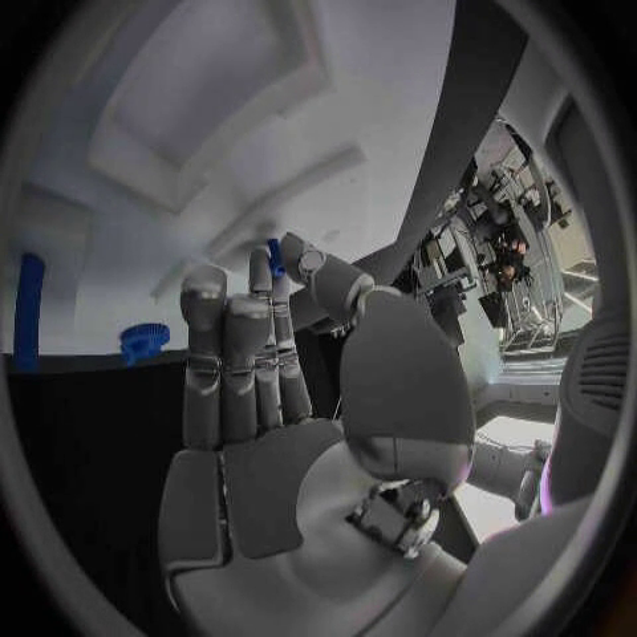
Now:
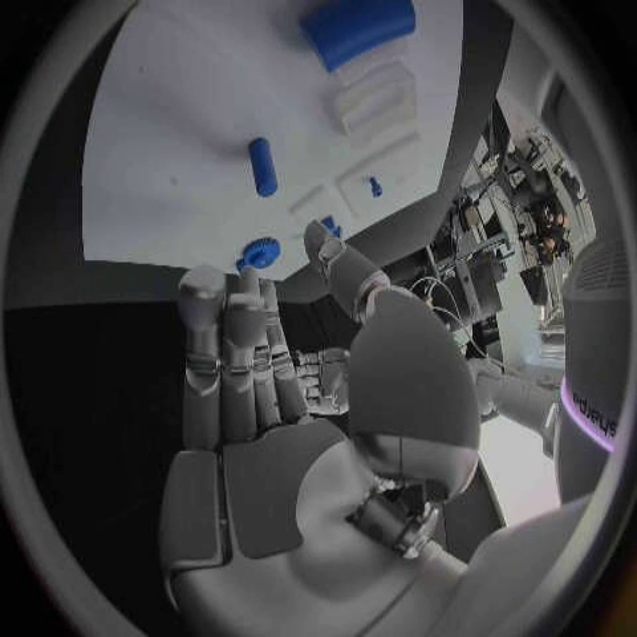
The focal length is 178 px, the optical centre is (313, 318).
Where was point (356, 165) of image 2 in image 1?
[234, 221]
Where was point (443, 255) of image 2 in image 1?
[403, 289]
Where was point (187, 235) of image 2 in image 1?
[48, 336]
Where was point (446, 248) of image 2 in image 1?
[406, 283]
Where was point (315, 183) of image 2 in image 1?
[172, 261]
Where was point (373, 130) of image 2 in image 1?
[243, 148]
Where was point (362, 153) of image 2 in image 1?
[238, 199]
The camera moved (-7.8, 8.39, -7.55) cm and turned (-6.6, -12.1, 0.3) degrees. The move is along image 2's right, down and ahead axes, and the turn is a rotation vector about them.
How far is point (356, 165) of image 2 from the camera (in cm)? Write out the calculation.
Same point in image 1: (234, 221)
Lens distortion: too large to triangulate
Depth by eye ≈ 17.5 cm
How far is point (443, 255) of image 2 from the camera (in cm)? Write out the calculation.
Same point in image 1: (403, 289)
Lens distortion: too large to triangulate
Depth by eye ≈ 126.6 cm
